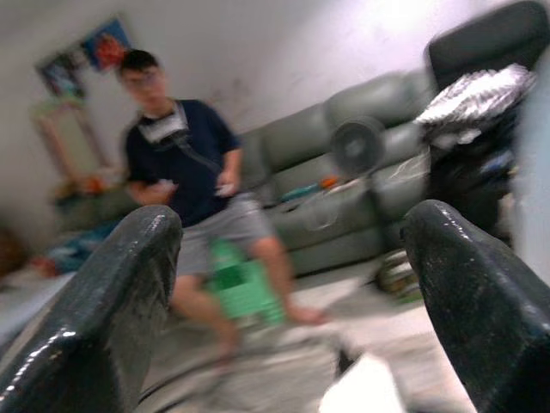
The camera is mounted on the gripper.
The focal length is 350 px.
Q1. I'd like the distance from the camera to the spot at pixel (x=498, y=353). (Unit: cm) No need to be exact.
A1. About 6 cm.

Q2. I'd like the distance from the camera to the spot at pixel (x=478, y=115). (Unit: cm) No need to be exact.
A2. About 107 cm.

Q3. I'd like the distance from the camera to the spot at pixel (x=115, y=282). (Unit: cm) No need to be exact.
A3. About 6 cm.

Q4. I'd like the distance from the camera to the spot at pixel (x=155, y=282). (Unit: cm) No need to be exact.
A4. About 8 cm.

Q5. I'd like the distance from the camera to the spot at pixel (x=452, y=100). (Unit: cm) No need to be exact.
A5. About 113 cm.

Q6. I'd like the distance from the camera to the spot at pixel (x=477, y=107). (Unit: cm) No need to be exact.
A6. About 108 cm.

